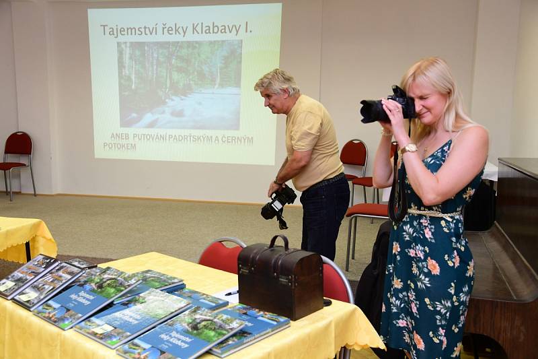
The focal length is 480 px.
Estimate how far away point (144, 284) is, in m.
1.461
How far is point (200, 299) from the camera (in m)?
1.344
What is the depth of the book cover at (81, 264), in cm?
156.4
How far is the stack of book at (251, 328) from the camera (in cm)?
116.4
